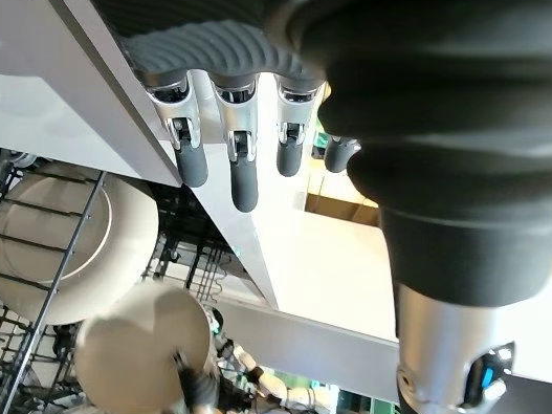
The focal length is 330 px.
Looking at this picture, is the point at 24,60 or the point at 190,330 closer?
the point at 24,60

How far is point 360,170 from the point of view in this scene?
0.255 ft

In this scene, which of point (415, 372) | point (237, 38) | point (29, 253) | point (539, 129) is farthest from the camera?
point (29, 253)

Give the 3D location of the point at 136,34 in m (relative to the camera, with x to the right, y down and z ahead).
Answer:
(-0.033, -0.040, 0.080)

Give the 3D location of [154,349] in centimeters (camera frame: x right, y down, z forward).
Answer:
(-19.5, 22.9, 49.9)

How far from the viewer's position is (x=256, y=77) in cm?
11.7

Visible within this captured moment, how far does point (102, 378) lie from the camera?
0.47 metres

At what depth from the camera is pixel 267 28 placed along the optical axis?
70 millimetres

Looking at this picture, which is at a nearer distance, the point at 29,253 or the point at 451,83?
the point at 451,83

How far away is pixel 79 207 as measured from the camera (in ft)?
1.15

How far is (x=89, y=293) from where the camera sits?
326mm

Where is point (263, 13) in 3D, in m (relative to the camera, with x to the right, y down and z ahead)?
(-0.003, -0.037, 0.067)

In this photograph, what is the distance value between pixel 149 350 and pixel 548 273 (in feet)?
1.77

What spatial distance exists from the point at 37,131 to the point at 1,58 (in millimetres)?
87

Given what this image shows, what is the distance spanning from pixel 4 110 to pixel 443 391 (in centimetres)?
30.4

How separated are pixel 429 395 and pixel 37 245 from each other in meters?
0.38

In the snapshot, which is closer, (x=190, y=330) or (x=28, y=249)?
(x=28, y=249)

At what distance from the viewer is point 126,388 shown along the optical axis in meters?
0.47

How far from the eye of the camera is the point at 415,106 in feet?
0.20

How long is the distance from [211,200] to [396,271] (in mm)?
198

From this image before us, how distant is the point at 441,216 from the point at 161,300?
1.788 ft

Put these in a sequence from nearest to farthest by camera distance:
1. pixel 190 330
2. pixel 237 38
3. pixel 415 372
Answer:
pixel 237 38, pixel 415 372, pixel 190 330

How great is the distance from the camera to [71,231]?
34.1cm
